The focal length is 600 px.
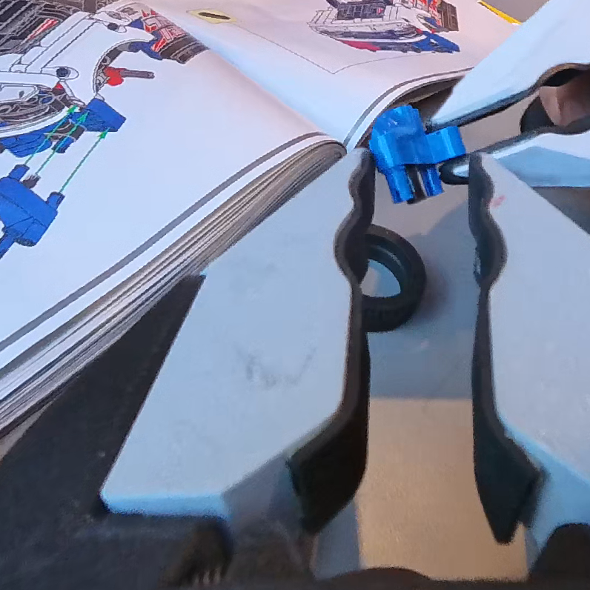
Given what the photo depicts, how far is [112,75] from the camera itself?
21.9cm

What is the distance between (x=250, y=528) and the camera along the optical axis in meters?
0.07

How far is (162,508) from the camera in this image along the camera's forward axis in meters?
0.07

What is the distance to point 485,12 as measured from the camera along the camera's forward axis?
40.8 cm

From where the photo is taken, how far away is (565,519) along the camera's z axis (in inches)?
2.60

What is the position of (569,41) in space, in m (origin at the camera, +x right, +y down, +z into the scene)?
(0.077, -0.071, 0.147)

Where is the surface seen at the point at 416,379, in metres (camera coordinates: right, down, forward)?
(0.044, 0.028, 0.208)

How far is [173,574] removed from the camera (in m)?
0.07

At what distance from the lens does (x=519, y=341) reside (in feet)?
0.26

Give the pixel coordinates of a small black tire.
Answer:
[390,280]

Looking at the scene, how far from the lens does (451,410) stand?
7.98 inches

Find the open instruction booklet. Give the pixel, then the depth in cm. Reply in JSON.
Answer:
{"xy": [21, 118], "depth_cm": 20.6}
